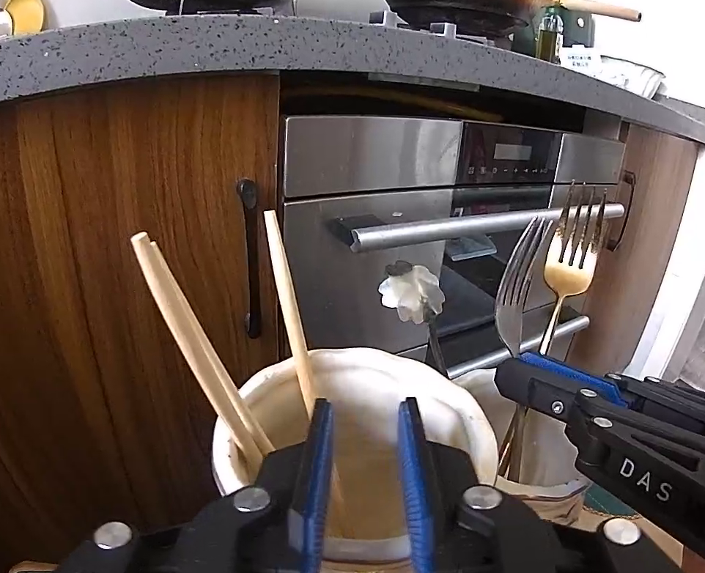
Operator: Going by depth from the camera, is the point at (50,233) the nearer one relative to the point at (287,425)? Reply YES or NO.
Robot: NO.
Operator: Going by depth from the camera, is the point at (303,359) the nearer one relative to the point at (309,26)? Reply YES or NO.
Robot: YES.
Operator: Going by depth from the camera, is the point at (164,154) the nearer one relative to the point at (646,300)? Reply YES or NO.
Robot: YES.
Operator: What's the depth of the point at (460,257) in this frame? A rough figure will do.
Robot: About 55 cm.
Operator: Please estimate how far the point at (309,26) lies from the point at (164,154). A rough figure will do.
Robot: About 15 cm.
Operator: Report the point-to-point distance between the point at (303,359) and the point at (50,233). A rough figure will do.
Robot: About 27 cm.
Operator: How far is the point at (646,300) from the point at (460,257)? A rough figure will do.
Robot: About 75 cm.
